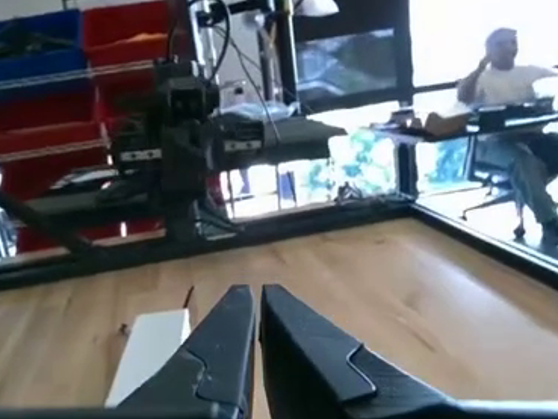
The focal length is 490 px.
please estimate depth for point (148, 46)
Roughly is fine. 201 centimeters.
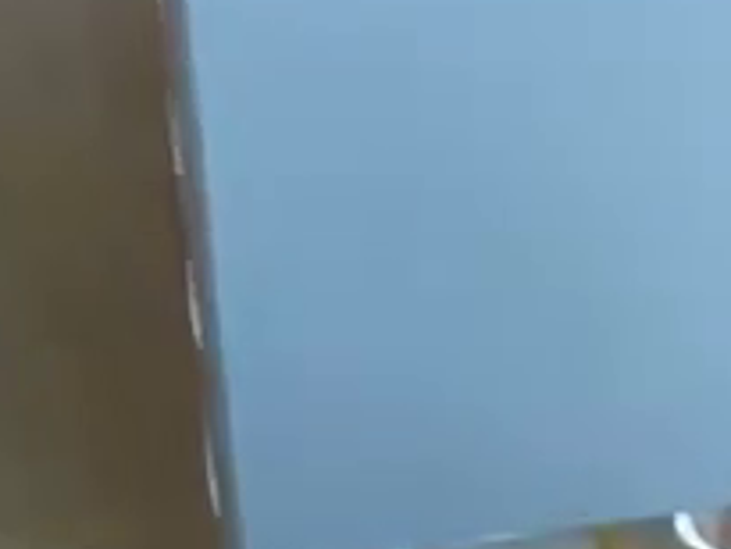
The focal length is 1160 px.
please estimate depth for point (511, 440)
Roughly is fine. 8 centimeters.
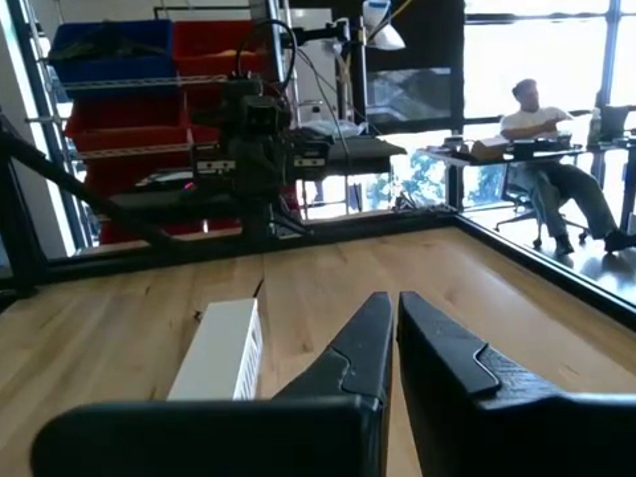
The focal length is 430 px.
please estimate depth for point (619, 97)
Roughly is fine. 347 centimeters.
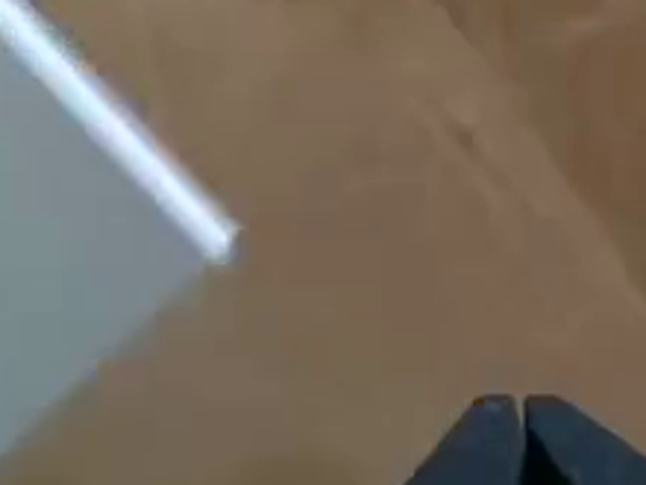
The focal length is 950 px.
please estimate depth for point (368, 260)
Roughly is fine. 12 centimeters.
